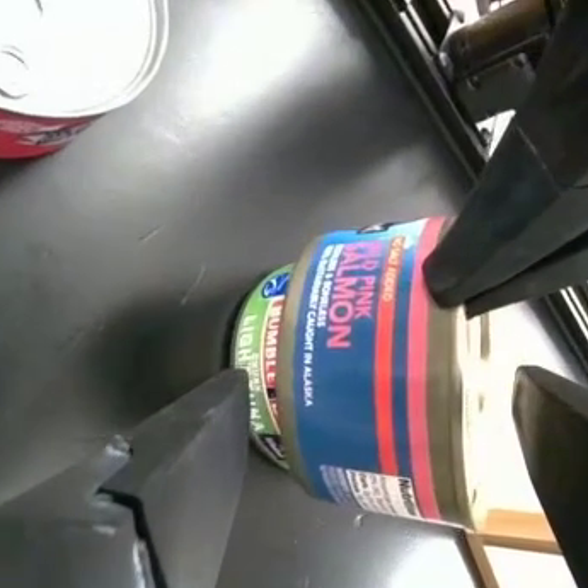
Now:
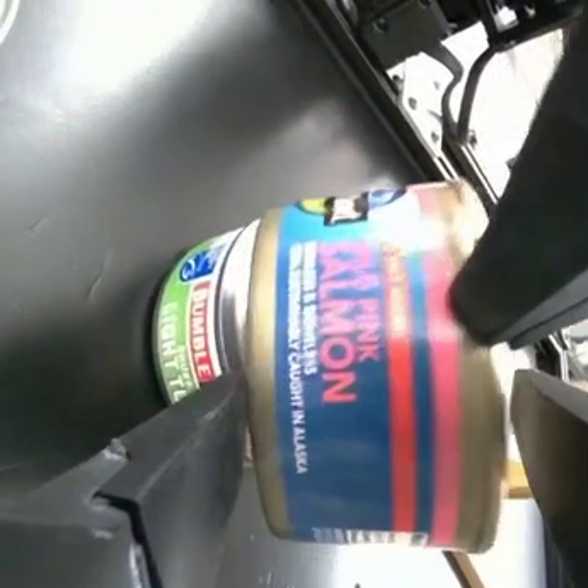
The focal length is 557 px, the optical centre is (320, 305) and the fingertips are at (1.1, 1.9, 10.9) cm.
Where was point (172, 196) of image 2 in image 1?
[263, 223]
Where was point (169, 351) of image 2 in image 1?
[244, 358]
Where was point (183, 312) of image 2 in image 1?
[260, 324]
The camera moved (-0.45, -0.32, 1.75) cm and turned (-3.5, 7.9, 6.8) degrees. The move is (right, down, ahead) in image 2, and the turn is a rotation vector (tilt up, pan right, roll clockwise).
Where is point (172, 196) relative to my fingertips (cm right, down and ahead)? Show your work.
In image 1: (263, 223)
Lens distortion: small
With the camera's turn undone = (263, 223) rotated by (3.5, -7.9, -6.8) degrees = (171, 198)
Disparity in y = 198 - 196 = 2 px, too small to triangulate
Estimated depth ≈ 19.8 cm
Right of the camera = (x - centre x) * depth / focal length = (172 - 320) * 19.8 / 557 = -5.3 cm
Down from the camera = (y - centre y) * depth / focal length = (196 - 305) * 19.8 / 557 = -3.9 cm
From the fingertips = (right, down, depth) - fingertips = (-5.3, -3.9, 19.8) - (1.1, 1.9, 10.9) = (-6.4, -5.8, 8.9) cm
Between the fingers? no
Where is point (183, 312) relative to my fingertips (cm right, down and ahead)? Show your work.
In image 1: (260, 324)
Lens distortion: small
With the camera's turn undone = (260, 324) rotated by (3.5, -7.9, -6.8) degrees = (182, 302)
Disparity in y = 302 - 312 = -10 px
Pixels from centre = 302 - 305 = -3 px
Depth = (focal length * move down - pixels from centre * move ahead) / disparity = (557 * (-0.32) - (-3) * 1.75) / (-10) = (-178.24 - (-5.25)) / (-10) = -172.99 / (-10) = 17.3 cm
Right of the camera = (x - centre x) * depth / focal length = (183 - 320) * 17.3 / 557 = -4.3 cm
Down from the camera = (y - centre y) * depth / focal length = (312 - 305) * 17.3 / 557 = 0.2 cm
From the fingertips = (right, down, depth) - fingertips = (-4.3, 0.2, 17.3) - (1.1, 1.9, 10.9) = (-5.4, -1.7, 6.4) cm
Between the fingers? no
